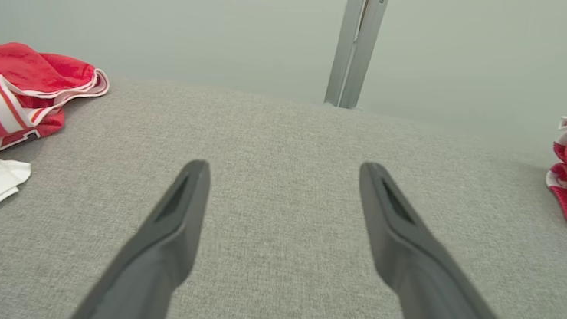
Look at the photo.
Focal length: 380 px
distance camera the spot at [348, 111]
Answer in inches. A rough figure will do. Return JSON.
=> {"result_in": 19}
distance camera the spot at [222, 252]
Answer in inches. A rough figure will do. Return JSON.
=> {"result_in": 10}
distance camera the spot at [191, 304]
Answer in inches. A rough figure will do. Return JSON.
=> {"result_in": 9}
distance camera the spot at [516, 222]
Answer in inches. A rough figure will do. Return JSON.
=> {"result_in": 13}
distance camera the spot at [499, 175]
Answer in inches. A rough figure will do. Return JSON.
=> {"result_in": 16}
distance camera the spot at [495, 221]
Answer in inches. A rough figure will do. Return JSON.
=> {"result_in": 13}
